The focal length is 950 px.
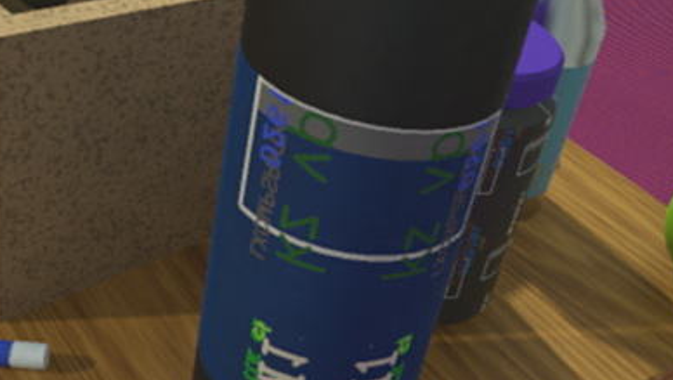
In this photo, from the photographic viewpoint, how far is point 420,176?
0.801 ft

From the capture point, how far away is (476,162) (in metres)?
0.256

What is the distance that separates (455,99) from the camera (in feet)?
0.766

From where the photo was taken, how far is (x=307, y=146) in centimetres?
24.1

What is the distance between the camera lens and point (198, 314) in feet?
1.267

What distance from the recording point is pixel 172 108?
1.207 feet

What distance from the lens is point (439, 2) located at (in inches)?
8.48

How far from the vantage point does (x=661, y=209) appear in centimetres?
52.1
